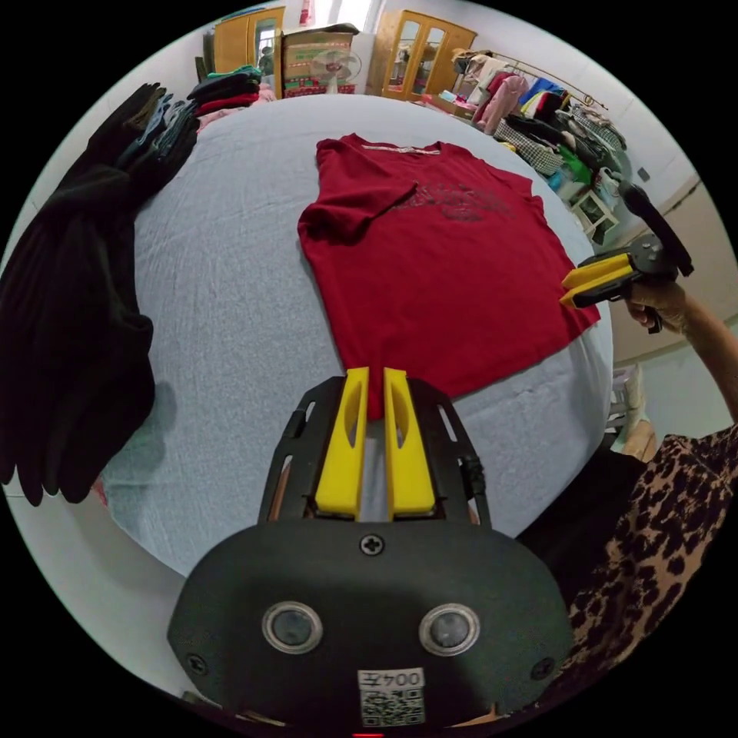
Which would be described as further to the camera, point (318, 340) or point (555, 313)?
point (555, 313)

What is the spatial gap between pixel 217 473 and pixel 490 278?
0.347 meters

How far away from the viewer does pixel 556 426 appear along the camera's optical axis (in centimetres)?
20.3

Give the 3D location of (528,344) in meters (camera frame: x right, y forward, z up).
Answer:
(0.181, 0.210, 0.036)

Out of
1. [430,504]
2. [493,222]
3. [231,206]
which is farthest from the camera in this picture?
[493,222]

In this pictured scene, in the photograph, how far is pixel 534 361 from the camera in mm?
208

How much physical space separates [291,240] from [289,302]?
81mm

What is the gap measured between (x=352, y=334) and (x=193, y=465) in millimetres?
188

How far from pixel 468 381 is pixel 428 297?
90mm

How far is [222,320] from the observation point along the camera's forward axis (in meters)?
0.174

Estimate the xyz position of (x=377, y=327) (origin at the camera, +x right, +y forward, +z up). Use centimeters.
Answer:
(0.6, 18.9, 4.3)

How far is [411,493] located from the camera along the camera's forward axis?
6.4 cm

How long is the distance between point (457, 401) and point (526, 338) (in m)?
0.122

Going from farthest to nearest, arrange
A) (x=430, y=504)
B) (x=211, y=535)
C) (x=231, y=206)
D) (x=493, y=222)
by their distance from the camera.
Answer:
1. (x=493, y=222)
2. (x=231, y=206)
3. (x=211, y=535)
4. (x=430, y=504)

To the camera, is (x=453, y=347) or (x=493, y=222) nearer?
(x=453, y=347)

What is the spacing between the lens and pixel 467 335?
0.656ft

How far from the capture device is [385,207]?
0.220 metres

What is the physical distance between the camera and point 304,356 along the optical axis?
0.179m

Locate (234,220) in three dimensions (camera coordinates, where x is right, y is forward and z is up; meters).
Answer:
(-0.170, 0.197, 0.194)

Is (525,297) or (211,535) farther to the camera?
(525,297)

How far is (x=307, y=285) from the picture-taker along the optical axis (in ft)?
0.629

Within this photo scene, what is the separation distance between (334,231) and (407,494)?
0.241 metres

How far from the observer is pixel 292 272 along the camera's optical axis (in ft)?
0.631
